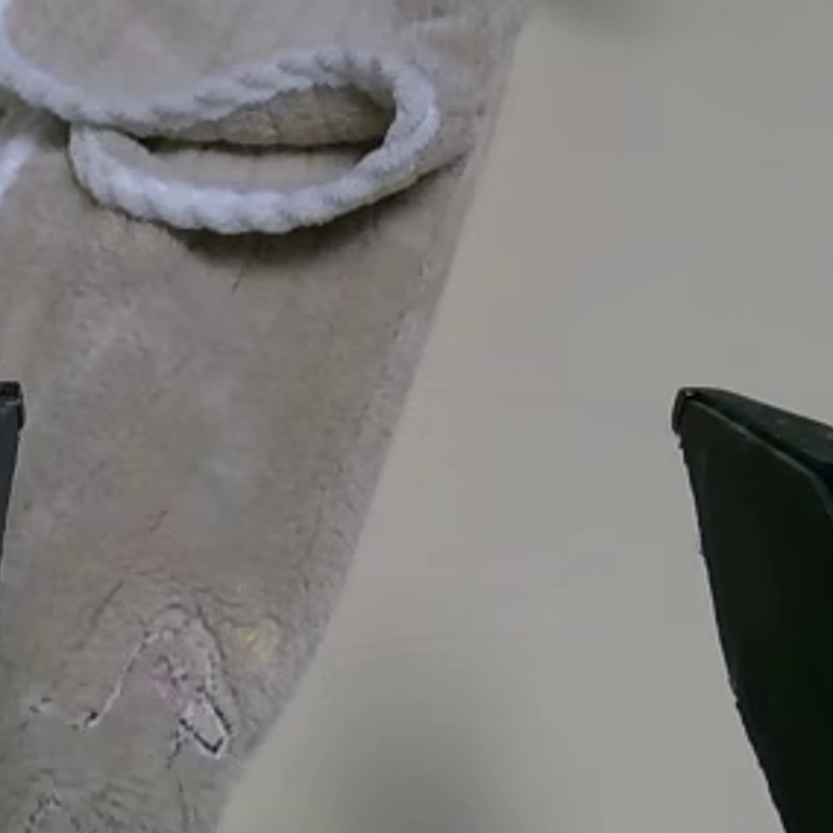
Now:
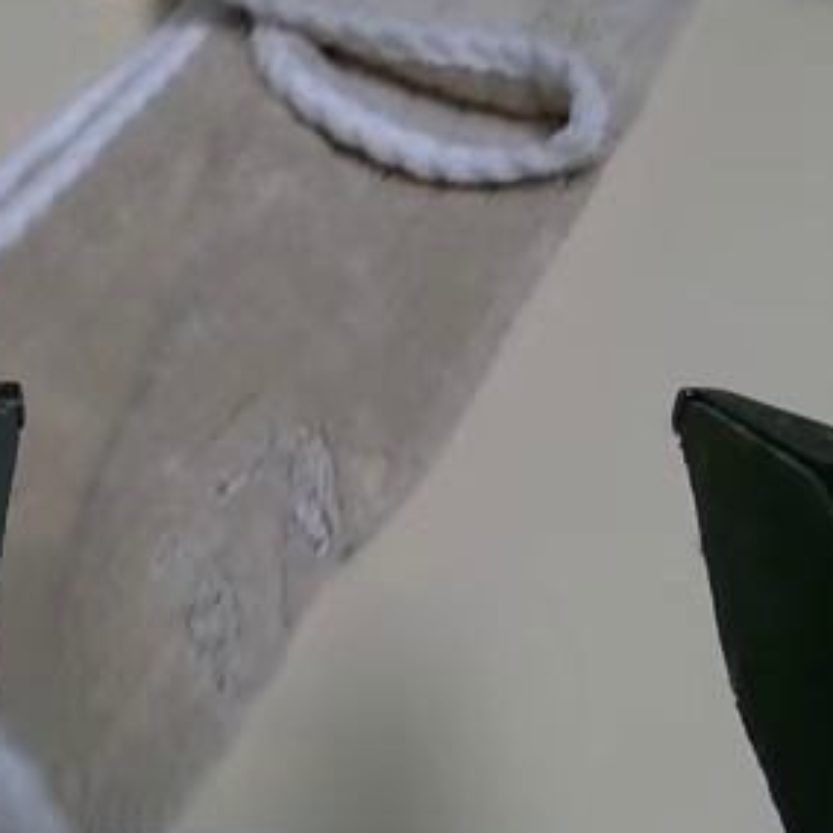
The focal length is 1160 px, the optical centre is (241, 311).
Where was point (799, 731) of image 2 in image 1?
on the gripper
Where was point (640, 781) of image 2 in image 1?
out of view
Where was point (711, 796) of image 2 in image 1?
out of view
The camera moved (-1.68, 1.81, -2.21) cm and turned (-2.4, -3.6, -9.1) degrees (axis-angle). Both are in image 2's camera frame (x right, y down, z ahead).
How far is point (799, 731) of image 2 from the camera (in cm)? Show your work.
Same point in image 1: it moves with the camera, so can't triangulate
Estimated depth ~ 9.0 cm
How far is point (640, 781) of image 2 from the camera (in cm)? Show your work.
Same point in image 1: out of view, so can't triangulate
Estimated depth ~ 19.2 cm
